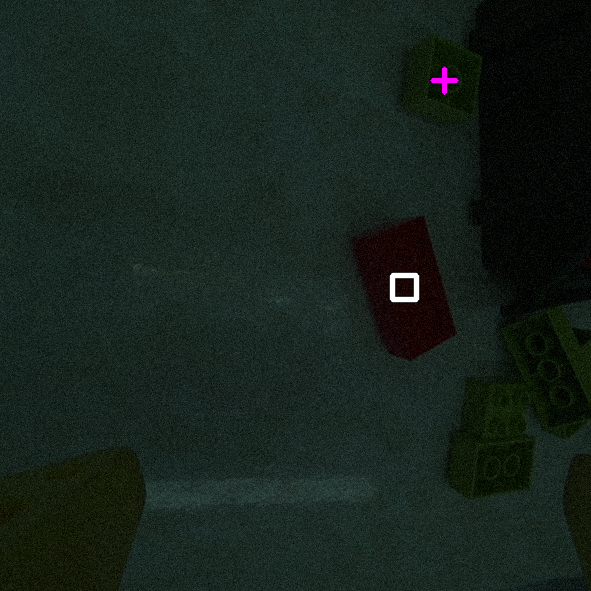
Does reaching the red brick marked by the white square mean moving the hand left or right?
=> Right.
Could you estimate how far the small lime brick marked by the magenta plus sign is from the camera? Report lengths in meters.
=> 0.244 metres.
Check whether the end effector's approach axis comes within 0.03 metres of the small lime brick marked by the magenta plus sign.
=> No.
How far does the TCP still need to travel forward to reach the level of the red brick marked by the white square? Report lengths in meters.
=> 0.143 metres.
